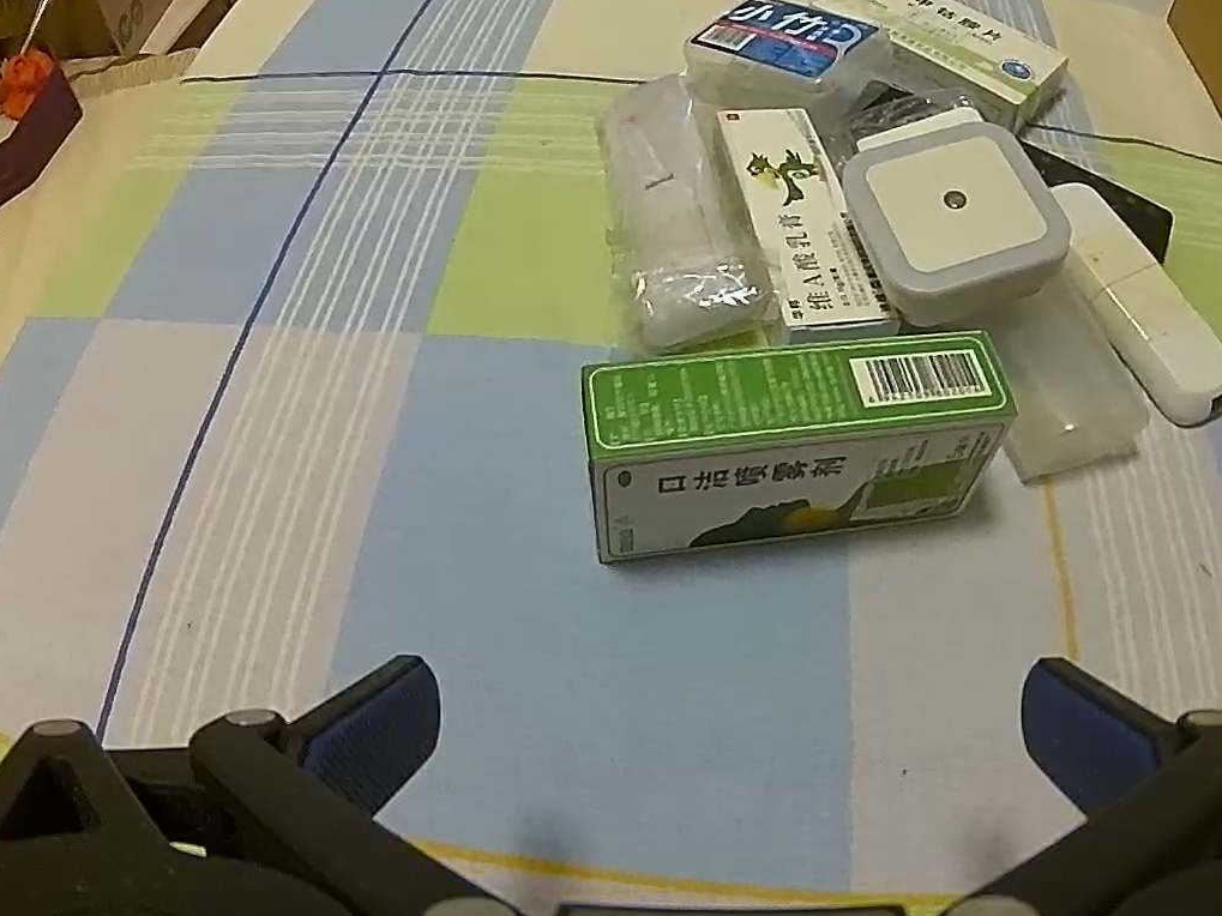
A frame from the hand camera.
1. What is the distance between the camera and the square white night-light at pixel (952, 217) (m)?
about 0.27 m
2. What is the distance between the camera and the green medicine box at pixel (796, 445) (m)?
about 0.22 m
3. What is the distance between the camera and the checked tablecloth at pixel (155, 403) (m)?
about 0.27 m
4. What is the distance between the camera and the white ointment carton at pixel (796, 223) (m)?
about 0.31 m
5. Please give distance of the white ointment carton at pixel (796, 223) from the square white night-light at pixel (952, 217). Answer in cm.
about 6 cm
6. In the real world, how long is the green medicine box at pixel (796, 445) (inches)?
about 4 in
